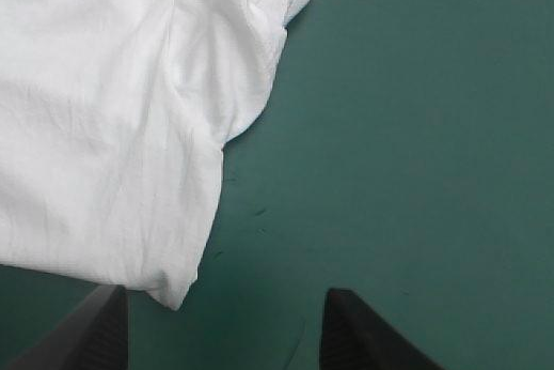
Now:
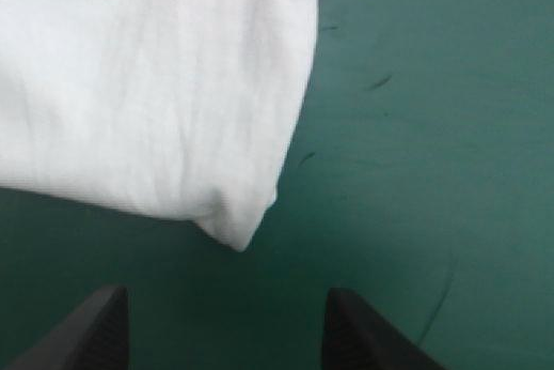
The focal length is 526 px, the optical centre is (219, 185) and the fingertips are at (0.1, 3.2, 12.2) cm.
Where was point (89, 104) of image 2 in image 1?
[86, 218]
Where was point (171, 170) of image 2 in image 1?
[135, 259]
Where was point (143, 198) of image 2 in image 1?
[117, 276]
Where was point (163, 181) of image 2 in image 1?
[131, 266]
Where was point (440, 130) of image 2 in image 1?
[293, 241]
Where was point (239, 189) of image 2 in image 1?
[176, 271]
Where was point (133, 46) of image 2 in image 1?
[116, 186]
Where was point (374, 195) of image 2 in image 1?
[255, 278]
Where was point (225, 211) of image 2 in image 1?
[167, 284]
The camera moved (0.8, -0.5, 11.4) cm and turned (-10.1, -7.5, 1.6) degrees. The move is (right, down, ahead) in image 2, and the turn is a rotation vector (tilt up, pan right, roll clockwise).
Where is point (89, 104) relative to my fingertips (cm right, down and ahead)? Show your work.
Same point in image 1: (86, 218)
Lens distortion: small
Without the rotation = (86, 218) rotated by (10.1, 7.5, -1.6) degrees = (157, 128)
Parallax in x = 157 − 89 = 68 px
Pixels from centre = 157 − 219 = -62 px
Depth = (focal length × move right − pixels from centre × move ahead) / parallax = (526 × 0.8 − (-62) × 11.4) / 68 = (420.8 − (-706.8)) / 68 = 1127.6 / 68 = 16.6 cm
Right of the camera = (x − centre x) × depth / focal length = (89 − 219) × 16.6 / 526 = -4.1 cm
Down from the camera = (y − centre y) × depth / focal length = (104 − 185) × 16.6 / 526 = -2.6 cm
Offset = (right, down, depth) − fingertips = (-4.1, -2.6, 16.6) − (0.1, 3.2, 12.2) = (-4.2, -5.8, 4.4) cm
Between the fingers? no
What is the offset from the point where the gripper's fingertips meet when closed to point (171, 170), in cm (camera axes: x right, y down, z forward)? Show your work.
Same point in image 1: (135, 259)
Lens distortion: small
Without the rotation = (135, 259) rotated by (10.1, 7.5, -1.6) degrees = (206, 167)
Parallax in x = 206 − 171 = 35 px
Pixels from centre = 206 − 219 = -13 px
Depth = (focal length × move right − pixels from centre × move ahead) / parallax = (526 × 0.8 − (-13) × 11.4) / 35 = (420.8 − (-148.2)) / 35 = 569 / 35 = 16.3 cm
Right of the camera = (x − centre x) × depth / focal length = (171 − 219) × 16.3 / 526 = -1.5 cm
Down from the camera = (y − centre y) × depth / focal length = (170 − 185) × 16.3 / 526 = -0.5 cm
Offset = (right, down, depth) − fingertips = (-1.5, -0.5, 16.3) − (0.1, 3.2, 12.2) = (-1.6, -3.7, 4.1) cm
Between the fingers? no
